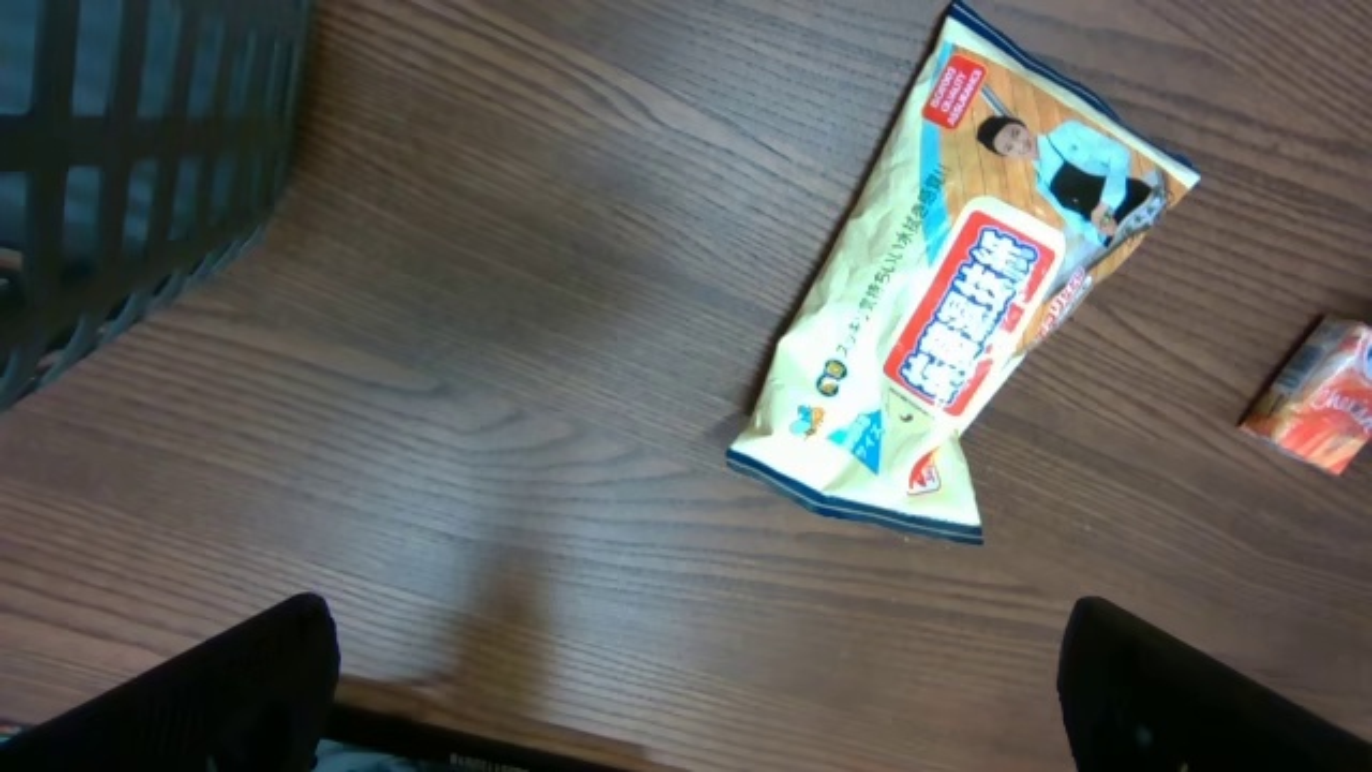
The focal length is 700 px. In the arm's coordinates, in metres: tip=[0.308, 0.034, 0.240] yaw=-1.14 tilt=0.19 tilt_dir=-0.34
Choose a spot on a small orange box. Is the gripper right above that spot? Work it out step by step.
Small orange box: at (1313, 414)
Going straight down, the gripper lands at: (618, 294)
Offset right in the picture ≈ 0.373 m
Offset up in the picture ≈ -0.067 m
Picture right, in the arm's axes = (cos(yaw), sin(yaw)) = (cos(-1.14), sin(-1.14)) = (0.418, -0.909)
Picture up, in the arm's axes = (-sin(yaw), cos(yaw)) = (0.909, 0.418)
Move = offset right * picture right + offset up * picture up = 0.373 * (0.418, -0.909) + (-0.067) * (0.909, 0.418) = (0.095, -0.367) m
Target = tip + move = (0.308, 0.034) + (0.095, -0.367) = (0.403, -0.333) m
Distance to move = sqrt(0.095^2 + (-0.367)^2) = 0.379 m
Lined up (within 0.02 m)? 0.379 >= 0.02, so no
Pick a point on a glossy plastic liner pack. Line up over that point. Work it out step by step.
Glossy plastic liner pack: at (1017, 194)
Going straight down, the gripper lands at: (618, 294)
Offset right in the picture ≈ 0.173 m
Offset up in the picture ≈ 0.048 m
Picture right, in the arm's axes = (cos(yaw), sin(yaw)) = (cos(-1.14), sin(-1.14)) = (0.418, -0.909)
Picture up, in the arm's axes = (-sin(yaw), cos(yaw)) = (0.909, 0.418)
Move = offset right * picture right + offset up * picture up = 0.173 * (0.418, -0.909) + 0.048 * (0.909, 0.418) = (0.116, -0.137) m
Target = tip + move = (0.308, 0.034) + (0.116, -0.137) = (0.424, -0.103) m
Distance to move = sqrt(0.116^2 + (-0.137)^2) = 0.180 m
Lined up before the move (within 0.02 m)? 0.180 >= 0.02, so no
